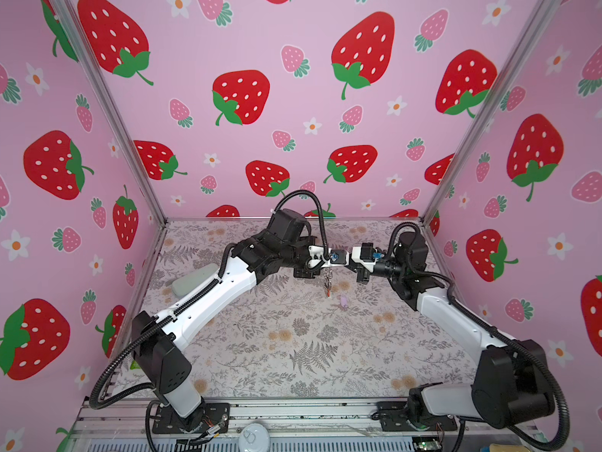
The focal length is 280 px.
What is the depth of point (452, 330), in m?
0.531
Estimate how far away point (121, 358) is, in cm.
38.5
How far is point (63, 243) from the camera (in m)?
0.712
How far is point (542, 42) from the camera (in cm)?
73.4
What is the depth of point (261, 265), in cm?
52.4
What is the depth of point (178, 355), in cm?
43.9
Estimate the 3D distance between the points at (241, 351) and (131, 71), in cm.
90.6
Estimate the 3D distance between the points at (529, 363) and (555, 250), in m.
0.449
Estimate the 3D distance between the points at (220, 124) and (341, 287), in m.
0.714
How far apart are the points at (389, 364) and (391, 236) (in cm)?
47.0
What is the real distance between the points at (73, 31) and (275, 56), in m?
0.527
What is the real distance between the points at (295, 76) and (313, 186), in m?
0.417
